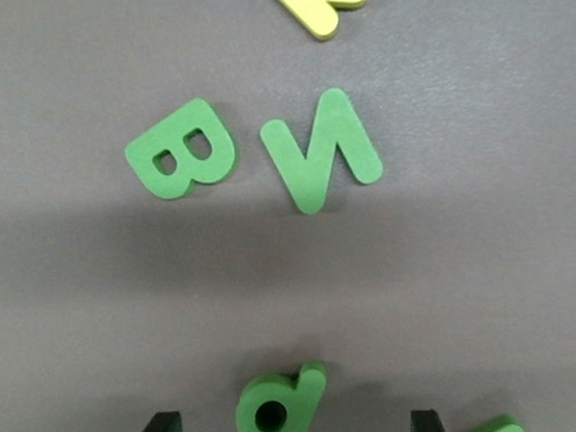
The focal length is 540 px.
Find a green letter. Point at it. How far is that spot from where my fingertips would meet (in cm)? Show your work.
Where the fingertips would meet: pixel (296, 431), depth ~ 16.4 cm
Green letter: pixel (337, 122), depth ~ 16.6 cm
Forward = object depth - fingertip depth = 16.6 - 16.4 = 0.2 cm
Right of the fingertips ~ 1.2 cm
Down from the fingertips ~ -9.4 cm
Straight-line distance = sqrt(forward**2 + right**2 + down**2) = sqrt(0.2**2 + 1.2**2 + (-9.4)**2) = 9.5 cm
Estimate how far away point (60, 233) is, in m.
0.176
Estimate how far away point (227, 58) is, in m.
0.170
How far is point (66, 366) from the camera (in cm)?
18.2
